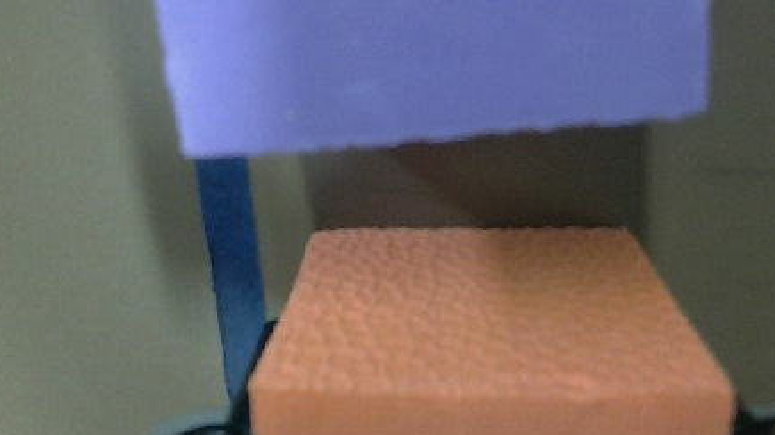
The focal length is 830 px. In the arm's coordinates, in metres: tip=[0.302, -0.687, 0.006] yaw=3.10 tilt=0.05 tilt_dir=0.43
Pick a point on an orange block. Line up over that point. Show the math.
Orange block: at (494, 407)
Going straight down, the gripper lands at: (475, 356)
Error right in the picture ≈ 0.002 m
Error up in the picture ≈ 0.020 m, ignoring height (the point only appears below the landing spot because of the viewpoint)
Picture right, in the arm's axes = (cos(yaw), sin(yaw)) = (cos(3.10), sin(3.10)) = (-0.999, 0.042)
Picture up, in the arm's axes = (-sin(yaw), cos(yaw)) = (-0.042, -0.999)
Move = error right × picture right + error up × picture up = 0.002 × (-0.999, 0.042) + 0.020 × (-0.042, -0.999) = (-0.003, -0.020) m
Goal = tip + move = (0.302, -0.687) + (-0.003, -0.020) = (0.299, -0.707) m
Distance to move = √((-0.003)² + (-0.020)²) = 0.02022 m
Already lined up (within 0.02 m)? 0.02022 ≥ 0.02, so no
